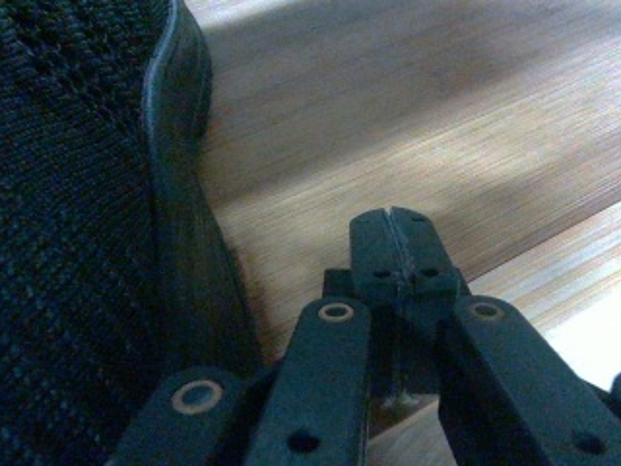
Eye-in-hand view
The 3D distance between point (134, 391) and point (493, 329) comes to 0.063 m.
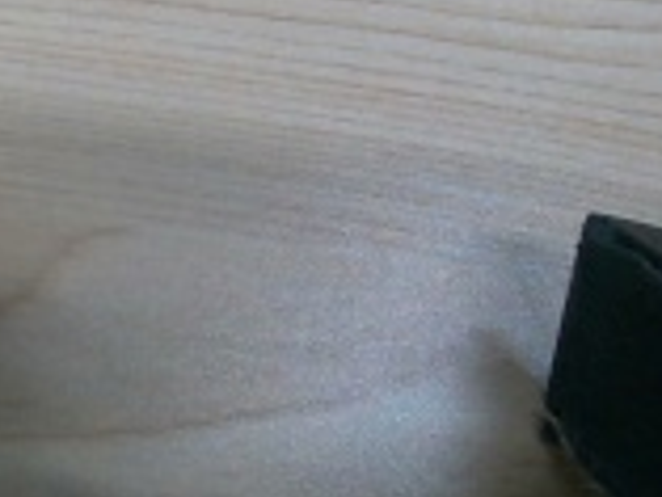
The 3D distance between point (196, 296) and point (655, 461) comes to 0.049 m.
